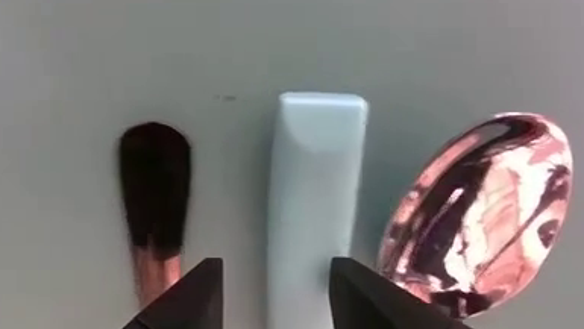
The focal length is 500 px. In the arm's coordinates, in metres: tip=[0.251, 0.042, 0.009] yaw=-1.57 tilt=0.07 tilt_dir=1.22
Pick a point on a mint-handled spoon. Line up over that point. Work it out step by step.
Mint-handled spoon: pixel (316, 219)
Spot straight below the gripper: (288, 274)
Error right in the image ~ 0.005 m
Error up in the image ~ 0.014 m
Image right, in the arm's axes = (cos(yaw), sin(yaw)) = (cos(-1.57), sin(-1.57)) = (0.001, -1.000)
Image up, in the arm's axes = (-sin(yaw), cos(yaw)) = (1.000, 0.001)
Move = error right * image right + error up * image up = 0.005 * (0.001, -1.000) + 0.014 * (1.000, 0.001) = (0.014, -0.005) m
New position = tip + move = (0.251, 0.042) + (0.014, -0.005) = (0.265, 0.037) m
Length of the move = sqrt(0.014**2 + (-0.005)**2) = 0.015 m
Lined up already (within 0.02 m)? 0.015 < 0.02, so yes
